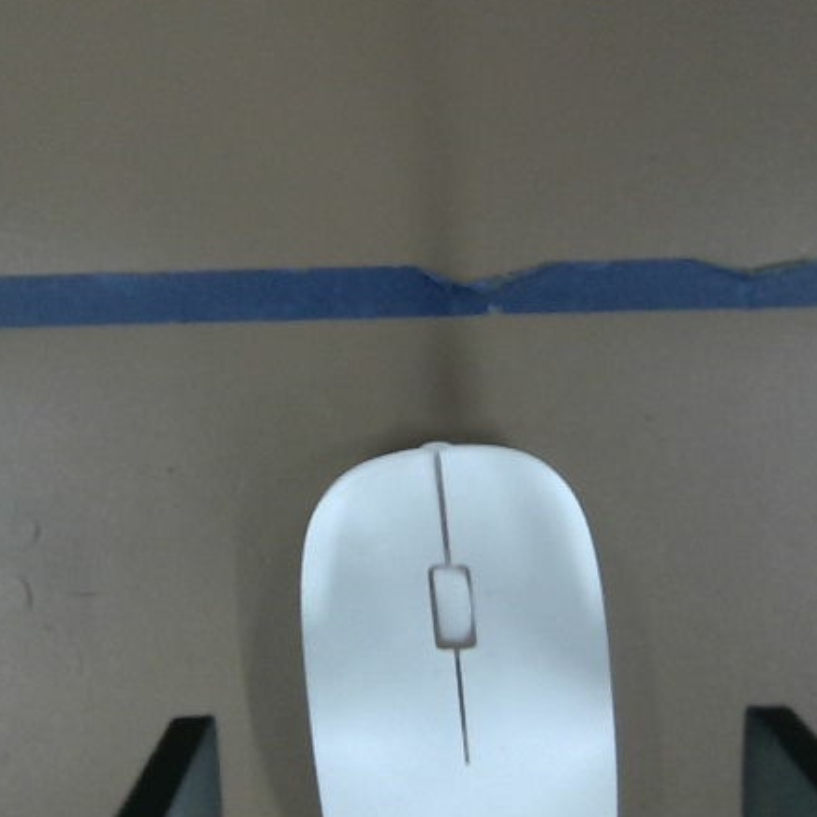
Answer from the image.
Could you work out the full three-part move from my fingertips to the mouse seen at x=455, y=605? Use a full sentence.
Measured from the fingertips in the gripper frame, the mouse seen at x=455, y=605 lies 0.4 centimetres left, 2.3 centimetres up and 0.2 centimetres forward.

